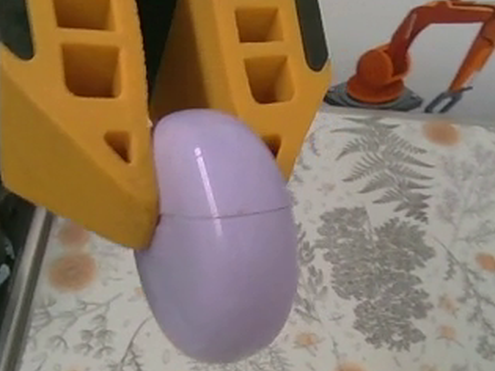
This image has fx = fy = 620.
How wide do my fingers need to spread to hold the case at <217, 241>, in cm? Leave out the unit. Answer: 2.6
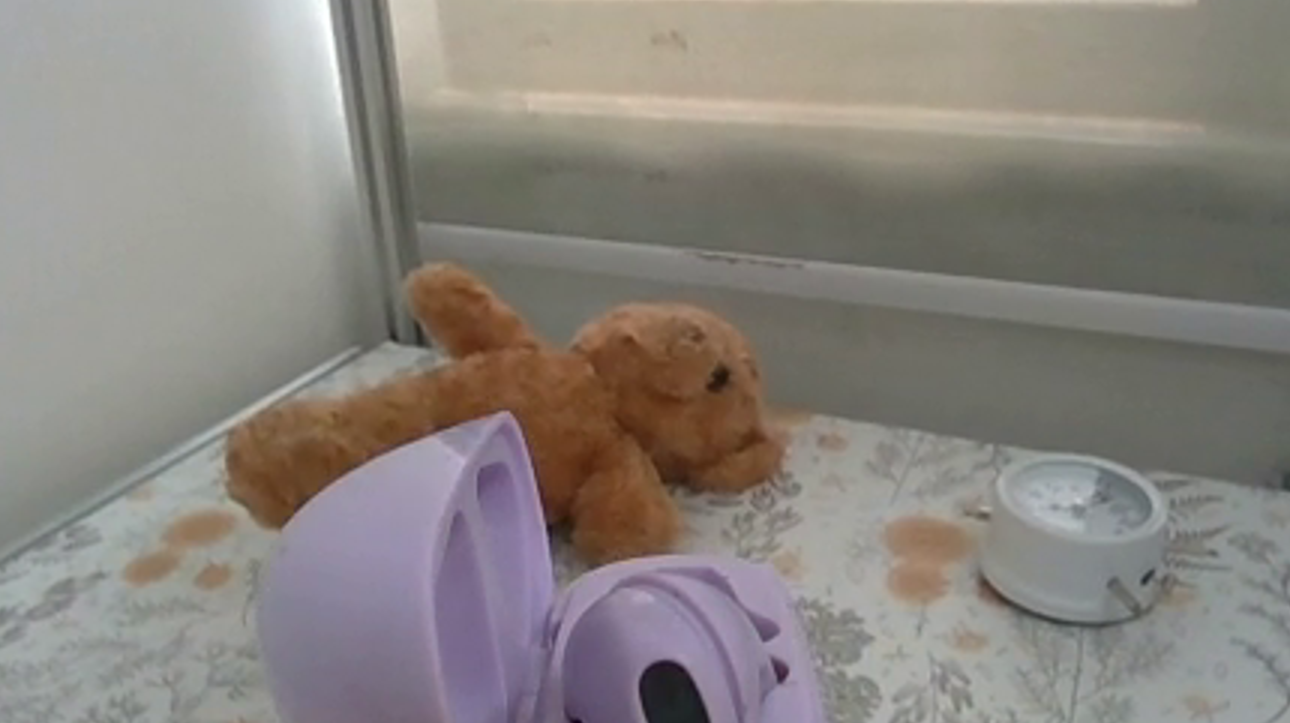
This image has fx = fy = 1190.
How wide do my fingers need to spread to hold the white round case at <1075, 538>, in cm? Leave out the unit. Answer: 8.1
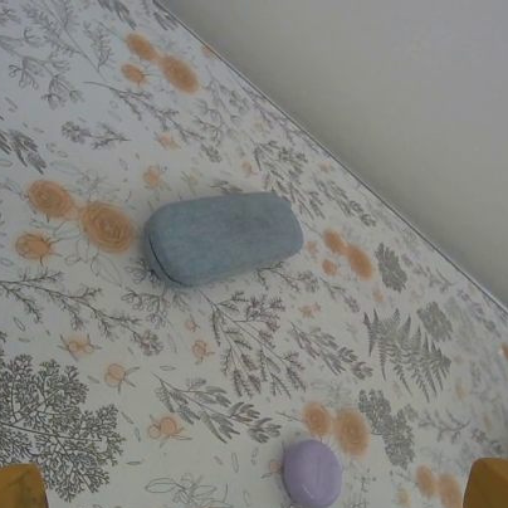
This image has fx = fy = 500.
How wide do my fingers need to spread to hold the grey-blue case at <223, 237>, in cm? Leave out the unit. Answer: 6.3
